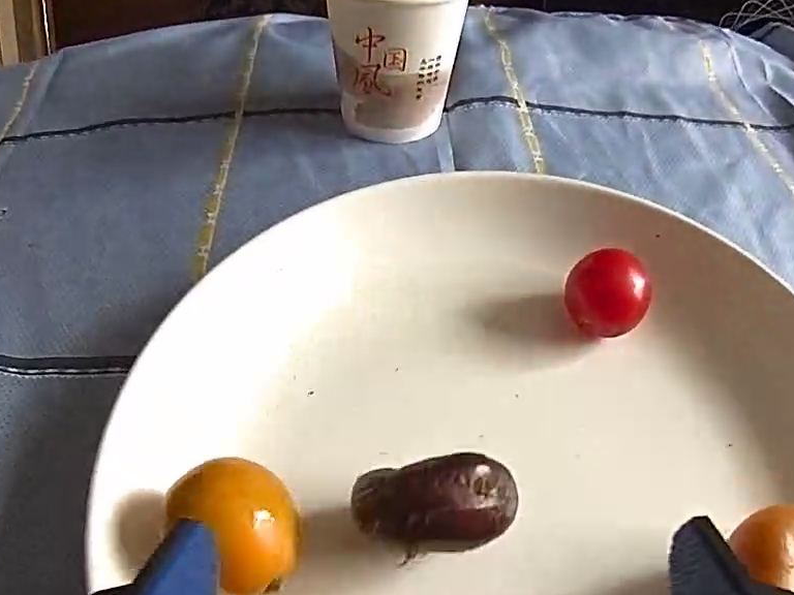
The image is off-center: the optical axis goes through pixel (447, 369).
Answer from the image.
Q: Along the camera axes (x right, y forward, z up), how far is the wrinkled dark-purple date from the camera in each direction? Give signed values in mm.
A: (-3, 160, -39)
